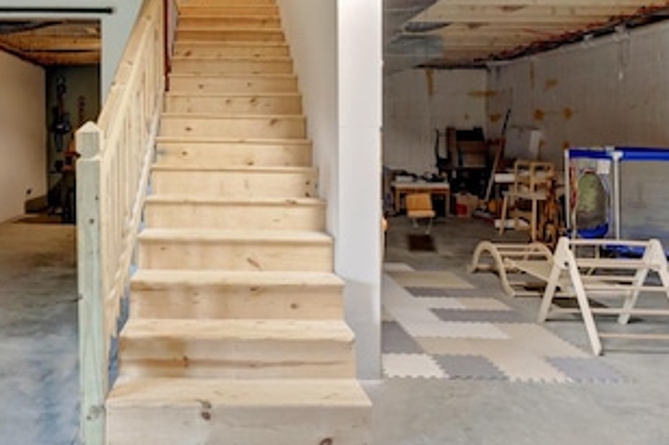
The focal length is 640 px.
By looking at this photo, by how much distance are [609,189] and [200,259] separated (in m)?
4.99

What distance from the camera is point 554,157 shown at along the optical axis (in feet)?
34.0

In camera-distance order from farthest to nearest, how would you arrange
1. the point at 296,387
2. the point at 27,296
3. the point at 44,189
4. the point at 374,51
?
the point at 44,189 → the point at 27,296 → the point at 374,51 → the point at 296,387

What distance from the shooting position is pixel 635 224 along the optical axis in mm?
7694

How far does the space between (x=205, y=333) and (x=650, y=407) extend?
2.17 meters

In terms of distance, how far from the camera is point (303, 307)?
3243 millimetres

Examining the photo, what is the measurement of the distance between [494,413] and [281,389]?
108 cm

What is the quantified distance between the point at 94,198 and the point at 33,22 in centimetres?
397

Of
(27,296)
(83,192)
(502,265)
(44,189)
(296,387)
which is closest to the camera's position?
(83,192)

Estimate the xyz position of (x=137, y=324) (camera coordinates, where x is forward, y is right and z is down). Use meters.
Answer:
(2.98, -0.94, 0.49)

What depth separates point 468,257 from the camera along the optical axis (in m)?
7.40

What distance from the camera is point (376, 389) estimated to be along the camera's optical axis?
11.6ft

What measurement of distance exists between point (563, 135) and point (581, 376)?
6.93 metres

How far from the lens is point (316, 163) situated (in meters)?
4.24

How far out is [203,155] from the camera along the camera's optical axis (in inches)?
166

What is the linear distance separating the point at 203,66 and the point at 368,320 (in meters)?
2.65

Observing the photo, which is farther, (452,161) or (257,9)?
(452,161)

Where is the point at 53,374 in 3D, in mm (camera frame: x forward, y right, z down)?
(3387, -1552, 845)

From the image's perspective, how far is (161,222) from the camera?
3634 mm

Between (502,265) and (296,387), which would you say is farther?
(502,265)

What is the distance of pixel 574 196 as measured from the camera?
7328 millimetres

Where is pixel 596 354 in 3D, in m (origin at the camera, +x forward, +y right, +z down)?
(4.30, 1.47, 0.74)

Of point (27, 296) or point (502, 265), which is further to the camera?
point (502, 265)
